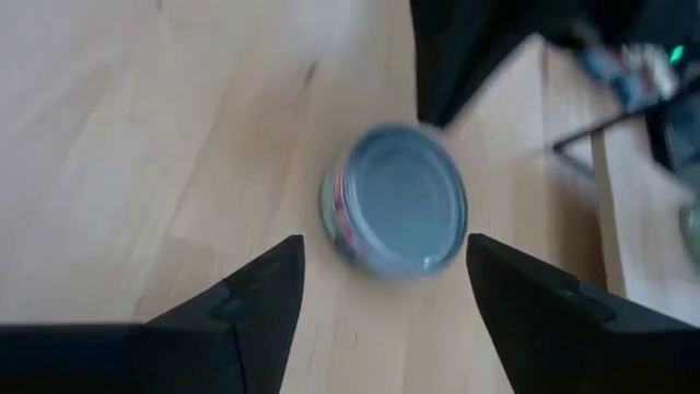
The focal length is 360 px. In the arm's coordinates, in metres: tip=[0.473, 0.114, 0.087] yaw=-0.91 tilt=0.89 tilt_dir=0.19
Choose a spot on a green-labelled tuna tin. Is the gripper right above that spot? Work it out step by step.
Green-labelled tuna tin: at (392, 189)
Spot straight below the gripper: (285, 294)
Offset right in the picture ≈ 0.043 m
Offset up in the picture ≈ 0.053 m
Picture right, in the arm's axes = (cos(yaw), sin(yaw)) = (cos(-0.91), sin(-0.91)) = (0.614, -0.790)
Picture up, in the arm's axes = (-sin(yaw), cos(yaw)) = (0.790, 0.614)
Move = offset right · picture right + offset up · picture up = 0.043 · (0.614, -0.790) + 0.053 · (0.790, 0.614) = (0.068, -0.001) m
New position = tip + move = (0.473, 0.114) + (0.068, -0.001) = (0.541, 0.113) m
Length of the move = √(0.068² + (-0.001)²) = 0.068 m
Lined up (within 0.02 m)? 0.068 ≥ 0.02, so no
